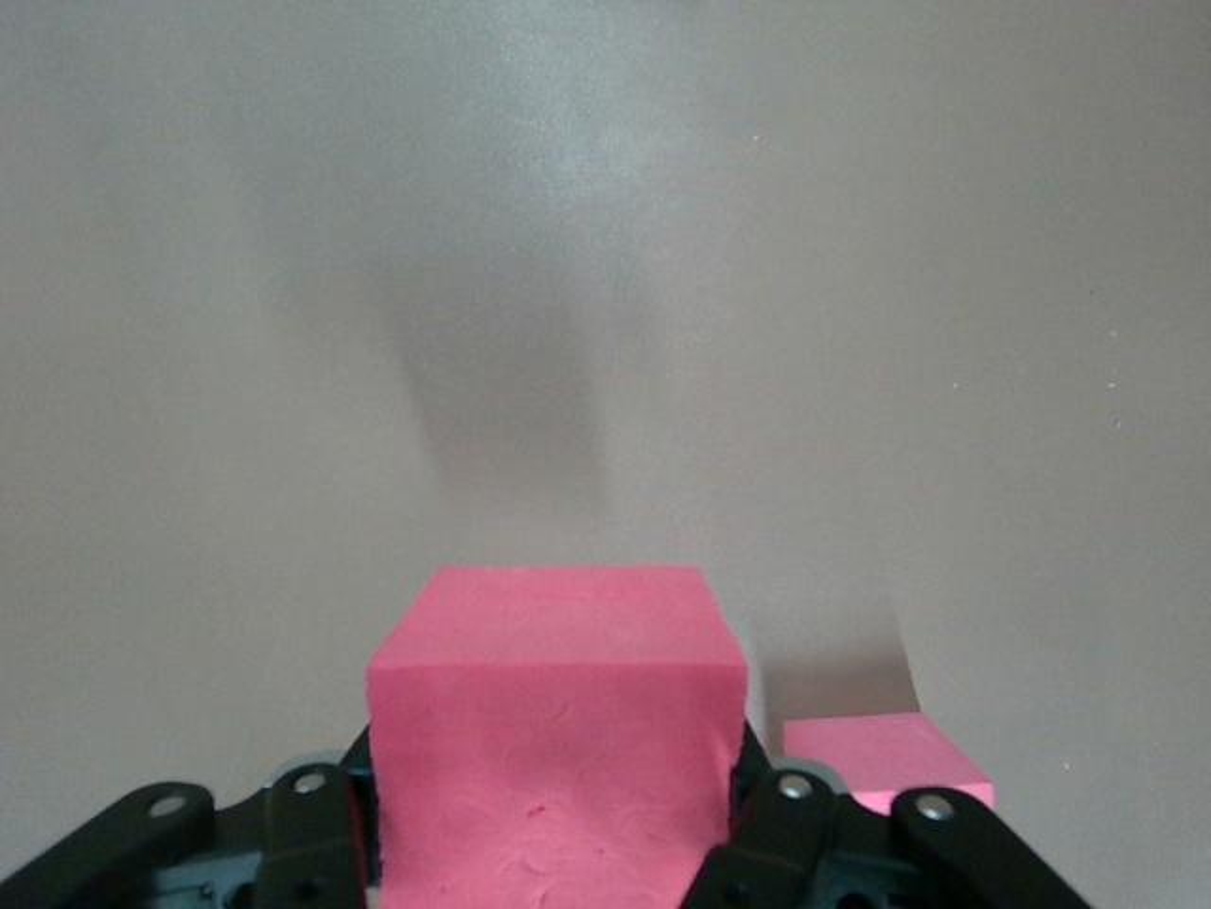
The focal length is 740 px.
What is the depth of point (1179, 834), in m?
0.312
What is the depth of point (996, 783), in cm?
31.1
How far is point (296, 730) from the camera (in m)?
0.310
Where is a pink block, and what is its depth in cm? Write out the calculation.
Location: (557, 709)
Endpoints: (371, 737), (740, 737)
Apparent span = 740 - 371 = 369 px
Actual span ≈ 5.5 cm
Depth = focal length × actual span / apparent span = 740 × 5.5 / 369 = 11.0 cm
